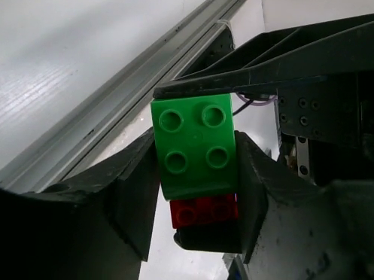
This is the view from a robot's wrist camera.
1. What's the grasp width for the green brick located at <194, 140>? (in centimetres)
3.2 centimetres.
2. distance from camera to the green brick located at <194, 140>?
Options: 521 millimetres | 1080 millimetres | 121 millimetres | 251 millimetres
121 millimetres
